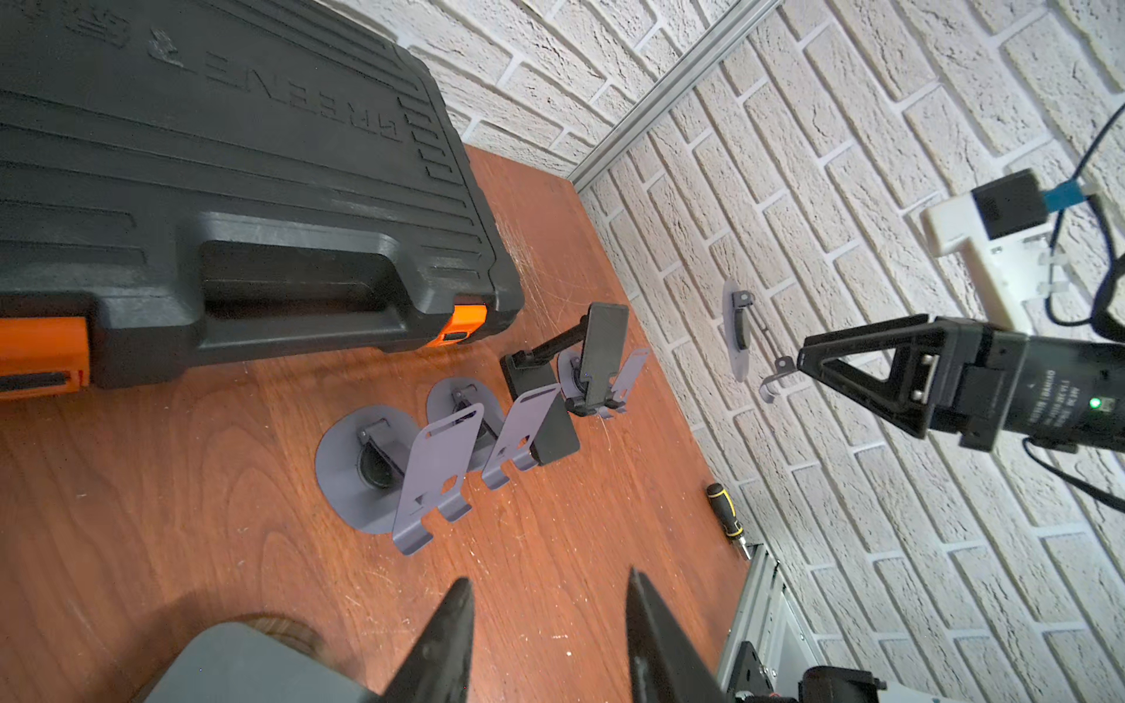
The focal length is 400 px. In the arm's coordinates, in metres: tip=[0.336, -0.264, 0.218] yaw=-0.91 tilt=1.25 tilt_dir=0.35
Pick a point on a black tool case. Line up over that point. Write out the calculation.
Black tool case: pixel (244, 206)
Spot straight below the gripper: (304, 643)
Offset right in the image ≈ -0.114 m
Offset up in the image ≈ 0.177 m
Image right, in the arm's axes = (cos(yaw), sin(yaw)) = (cos(-0.91), sin(-0.91)) = (0.614, -0.790)
Image up, in the arm's axes = (-sin(yaw), cos(yaw)) = (0.790, 0.614)
Move = offset right × image right + offset up × image up = -0.114 × (0.614, -0.790) + 0.177 × (0.790, 0.614) = (0.070, 0.199) m
New position = tip + move = (0.336, -0.264) + (0.070, 0.199) = (0.406, -0.065) m
Distance to move = √(0.070² + 0.199²) = 0.211 m
Lined up already (within 0.02 m)? 0.211 ≥ 0.02, so no
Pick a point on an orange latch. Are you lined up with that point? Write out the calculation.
Orange latch: pixel (470, 316)
Spot straight below the gripper: (304, 643)
Offset right in the image ≈ 0.037 m
Offset up in the image ≈ 0.208 m
Image right, in the arm's axes = (cos(yaw), sin(yaw)) = (cos(-0.91), sin(-0.91)) = (0.614, -0.790)
Image up, in the arm's axes = (-sin(yaw), cos(yaw)) = (0.790, 0.614)
Move = offset right × image right + offset up × image up = 0.037 × (0.614, -0.790) + 0.208 × (0.790, 0.614) = (0.187, 0.098) m
New position = tip + move = (0.336, -0.264) + (0.187, 0.098) = (0.523, -0.166) m
Distance to move = √(0.187² + 0.098²) = 0.211 m
Lined up (within 0.02 m)? 0.211 ≥ 0.02, so no
